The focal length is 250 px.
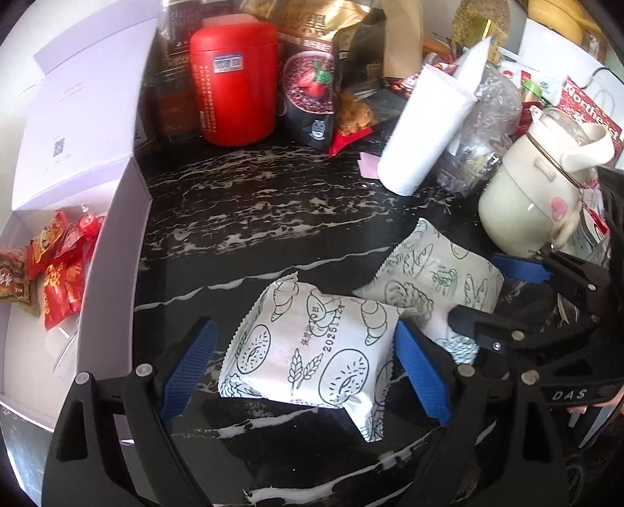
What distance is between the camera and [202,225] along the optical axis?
202 mm

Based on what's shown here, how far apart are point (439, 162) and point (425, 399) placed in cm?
25.3

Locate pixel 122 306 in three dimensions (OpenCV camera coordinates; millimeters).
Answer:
(-135, 39, 134)

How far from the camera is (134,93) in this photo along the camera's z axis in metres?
0.16

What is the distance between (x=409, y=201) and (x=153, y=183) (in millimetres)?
287

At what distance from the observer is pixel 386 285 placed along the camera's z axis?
15.4cm

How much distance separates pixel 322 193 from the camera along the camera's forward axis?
237mm

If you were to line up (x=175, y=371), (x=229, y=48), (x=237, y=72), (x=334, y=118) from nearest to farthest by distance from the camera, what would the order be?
(x=175, y=371) → (x=229, y=48) → (x=237, y=72) → (x=334, y=118)

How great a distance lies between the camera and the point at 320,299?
0.401ft

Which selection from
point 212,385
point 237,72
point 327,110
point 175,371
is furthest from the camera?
point 327,110

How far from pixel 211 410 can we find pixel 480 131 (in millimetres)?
323

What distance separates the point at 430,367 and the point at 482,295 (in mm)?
91

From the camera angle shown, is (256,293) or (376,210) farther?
(376,210)

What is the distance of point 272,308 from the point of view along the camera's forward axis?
4.97 inches

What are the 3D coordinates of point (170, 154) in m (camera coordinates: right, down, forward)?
(-0.187, -0.131, 0.265)

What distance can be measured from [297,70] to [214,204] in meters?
0.19

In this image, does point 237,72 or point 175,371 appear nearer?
point 175,371

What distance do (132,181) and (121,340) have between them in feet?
0.45

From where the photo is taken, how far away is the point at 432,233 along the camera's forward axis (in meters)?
0.16

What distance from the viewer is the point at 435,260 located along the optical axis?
15.1 cm

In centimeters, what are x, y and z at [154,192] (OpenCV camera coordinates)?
(-17.2, -6.7, 22.2)

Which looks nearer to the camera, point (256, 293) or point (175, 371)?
point (175, 371)

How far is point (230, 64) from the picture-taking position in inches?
7.24
